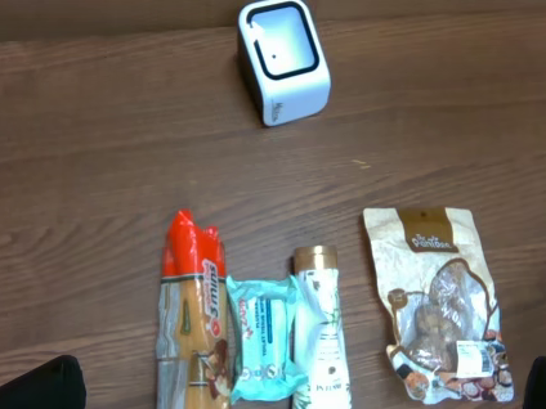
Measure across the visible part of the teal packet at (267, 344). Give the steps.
Real size ≈ 12.3 cm
Edge pixels: (265, 281), (269, 400)
Size in the image = √((269 - 265)² + (400 - 281)²) = 119 px
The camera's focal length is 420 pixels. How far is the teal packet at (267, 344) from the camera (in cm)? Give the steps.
Depth = focal length · real size / size in the image = 420 · 12.3 / 119 = 43.4 cm
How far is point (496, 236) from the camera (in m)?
0.543
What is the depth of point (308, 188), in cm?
51.9
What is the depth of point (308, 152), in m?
0.535
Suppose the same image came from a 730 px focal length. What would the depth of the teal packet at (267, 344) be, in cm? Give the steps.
Depth = focal length · real size / size in the image = 730 · 12.3 / 119 = 75.5 cm
